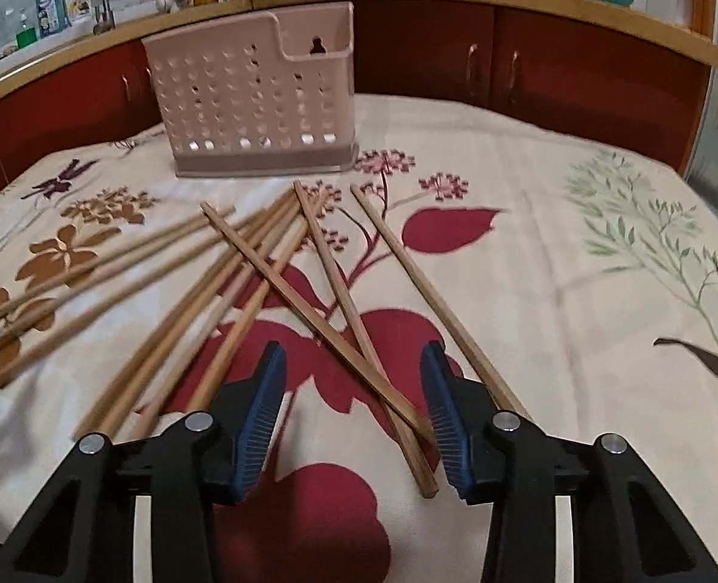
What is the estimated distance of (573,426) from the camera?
5.67 inches

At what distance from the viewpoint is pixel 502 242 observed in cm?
24.0

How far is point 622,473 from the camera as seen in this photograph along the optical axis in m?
0.06

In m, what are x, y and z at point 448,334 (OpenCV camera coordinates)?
(0.046, 0.023, 0.188)

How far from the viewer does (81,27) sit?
0.80 meters

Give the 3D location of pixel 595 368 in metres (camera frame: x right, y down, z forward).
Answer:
(0.124, 0.043, 0.164)

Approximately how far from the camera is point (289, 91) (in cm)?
26.4

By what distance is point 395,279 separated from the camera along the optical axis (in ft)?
0.72

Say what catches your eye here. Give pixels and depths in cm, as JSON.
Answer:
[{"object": "holder", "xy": [258, 105], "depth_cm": 27.3}]

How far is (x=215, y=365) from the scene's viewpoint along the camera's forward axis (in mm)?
170

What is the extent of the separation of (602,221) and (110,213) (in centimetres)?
44.4

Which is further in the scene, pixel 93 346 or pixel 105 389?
pixel 93 346

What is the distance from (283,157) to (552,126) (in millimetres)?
500

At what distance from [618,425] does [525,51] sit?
604mm

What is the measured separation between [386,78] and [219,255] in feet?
2.13

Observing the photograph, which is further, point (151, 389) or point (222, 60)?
point (222, 60)

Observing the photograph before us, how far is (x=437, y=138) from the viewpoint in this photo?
14.54 inches

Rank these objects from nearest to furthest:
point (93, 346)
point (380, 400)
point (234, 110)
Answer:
point (380, 400)
point (93, 346)
point (234, 110)
